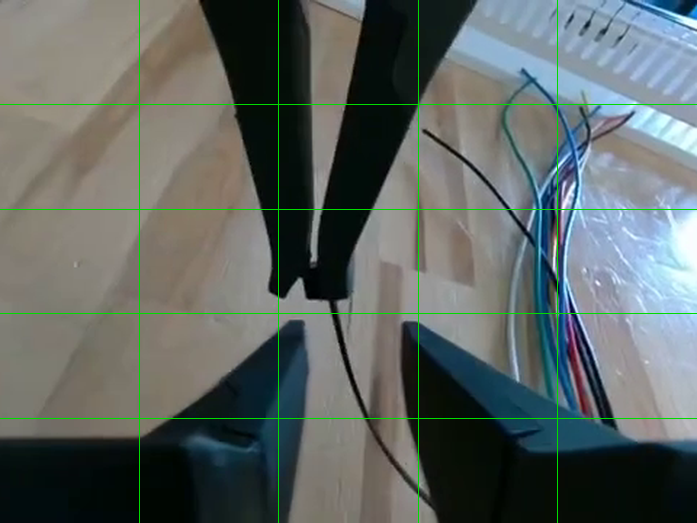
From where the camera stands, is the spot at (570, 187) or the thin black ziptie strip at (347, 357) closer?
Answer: The thin black ziptie strip at (347, 357)
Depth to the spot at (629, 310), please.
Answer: Around 8.7 in
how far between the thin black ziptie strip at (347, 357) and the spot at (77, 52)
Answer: Around 7.7 in
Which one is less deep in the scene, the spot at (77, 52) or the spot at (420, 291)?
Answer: The spot at (420, 291)
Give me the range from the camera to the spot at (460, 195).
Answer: Around 9.4 in
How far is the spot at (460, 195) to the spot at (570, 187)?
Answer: Around 2.9 in
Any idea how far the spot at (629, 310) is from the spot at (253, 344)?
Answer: Around 6.7 in
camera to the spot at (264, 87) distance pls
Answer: Around 2.8 in
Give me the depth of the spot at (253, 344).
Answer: Around 5.9 in
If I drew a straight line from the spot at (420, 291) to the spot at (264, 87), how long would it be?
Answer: Around 5.1 in
